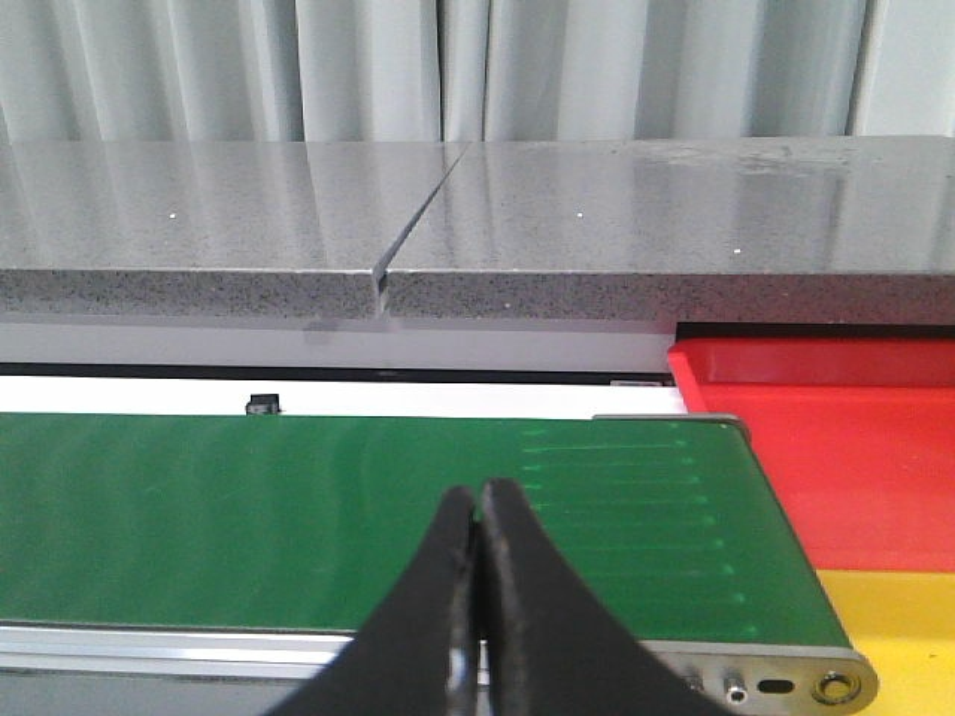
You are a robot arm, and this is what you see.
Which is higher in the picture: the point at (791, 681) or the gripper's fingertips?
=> the gripper's fingertips
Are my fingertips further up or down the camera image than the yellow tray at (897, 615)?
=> up
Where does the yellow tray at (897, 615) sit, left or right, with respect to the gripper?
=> right
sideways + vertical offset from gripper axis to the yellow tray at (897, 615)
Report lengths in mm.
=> right: 185 millimetres, then down: 160 millimetres
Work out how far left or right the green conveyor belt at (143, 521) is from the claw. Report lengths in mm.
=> left: 145 millimetres
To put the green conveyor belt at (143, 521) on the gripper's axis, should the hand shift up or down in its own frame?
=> down
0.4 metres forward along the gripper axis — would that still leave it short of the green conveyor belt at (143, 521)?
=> no
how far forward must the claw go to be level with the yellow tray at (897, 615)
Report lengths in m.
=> ~0.170 metres
